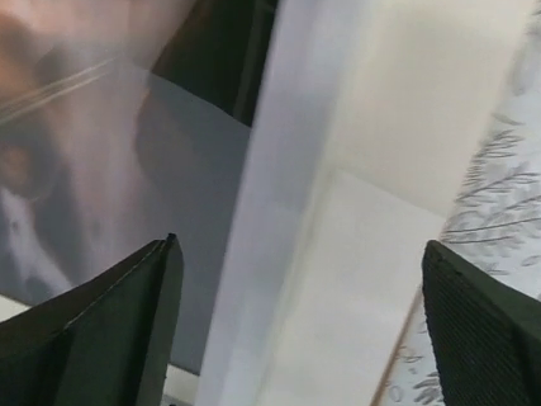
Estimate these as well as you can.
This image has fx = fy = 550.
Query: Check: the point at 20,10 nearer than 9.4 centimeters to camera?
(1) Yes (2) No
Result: (2)
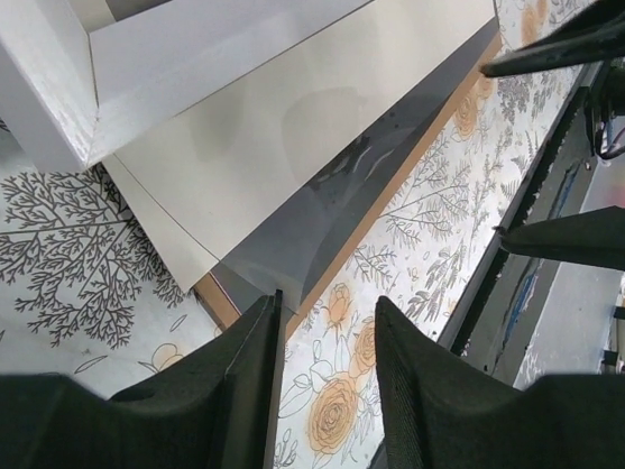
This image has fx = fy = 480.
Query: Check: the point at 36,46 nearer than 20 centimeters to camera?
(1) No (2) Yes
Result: (2)
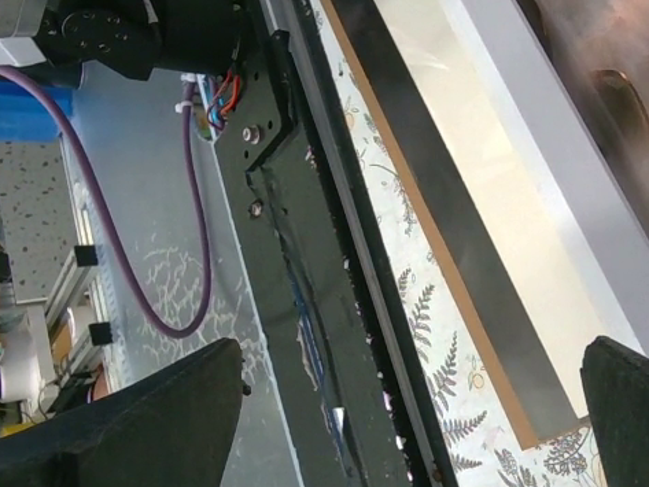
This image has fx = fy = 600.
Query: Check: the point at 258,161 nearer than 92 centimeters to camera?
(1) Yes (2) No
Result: (1)
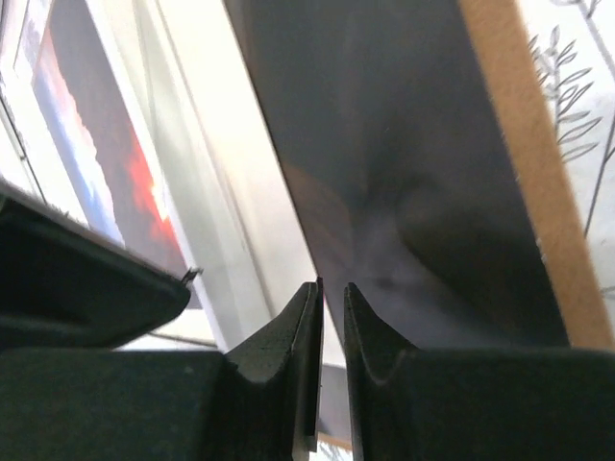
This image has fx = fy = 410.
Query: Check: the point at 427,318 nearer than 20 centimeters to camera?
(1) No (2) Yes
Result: (2)
